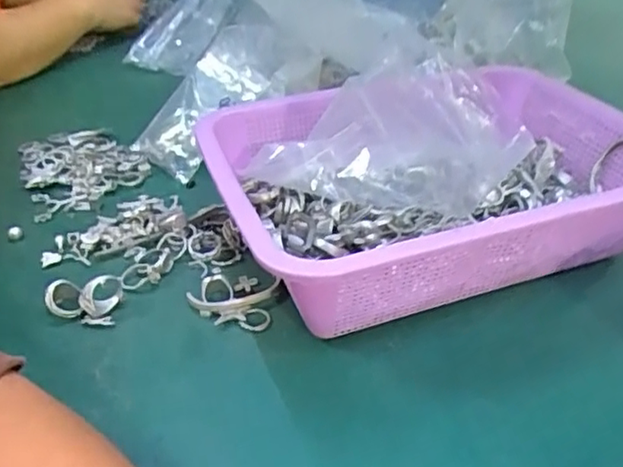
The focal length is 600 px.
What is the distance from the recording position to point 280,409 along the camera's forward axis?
330 millimetres

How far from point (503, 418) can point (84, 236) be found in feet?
1.033

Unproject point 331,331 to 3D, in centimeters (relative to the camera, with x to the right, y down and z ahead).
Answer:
(1.2, 5.9, 36.2)

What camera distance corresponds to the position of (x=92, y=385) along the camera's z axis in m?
0.350

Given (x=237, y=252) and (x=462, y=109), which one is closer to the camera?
(x=462, y=109)

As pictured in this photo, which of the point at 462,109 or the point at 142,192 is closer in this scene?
the point at 462,109

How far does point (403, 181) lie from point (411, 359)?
0.511ft

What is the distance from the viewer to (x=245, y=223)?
1.091 ft

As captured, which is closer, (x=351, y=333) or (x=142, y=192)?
(x=351, y=333)

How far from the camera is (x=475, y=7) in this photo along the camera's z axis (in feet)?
1.875

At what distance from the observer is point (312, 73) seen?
0.596 metres

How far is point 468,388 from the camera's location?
13.42 inches

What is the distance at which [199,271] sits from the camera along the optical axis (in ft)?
1.417

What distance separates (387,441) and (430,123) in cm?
21.5

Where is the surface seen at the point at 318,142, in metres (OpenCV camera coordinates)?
(0.005, -0.064, 0.424)

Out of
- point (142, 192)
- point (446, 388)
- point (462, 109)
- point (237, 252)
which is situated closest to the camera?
point (446, 388)

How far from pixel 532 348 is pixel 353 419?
12.7 cm

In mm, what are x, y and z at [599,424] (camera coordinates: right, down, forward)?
(158, 104, 325)

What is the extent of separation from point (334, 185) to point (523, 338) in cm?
16.5

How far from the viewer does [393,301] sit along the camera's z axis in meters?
0.359

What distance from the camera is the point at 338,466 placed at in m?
0.305

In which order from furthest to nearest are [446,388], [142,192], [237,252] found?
[142,192] > [237,252] > [446,388]

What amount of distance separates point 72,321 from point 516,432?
0.275m
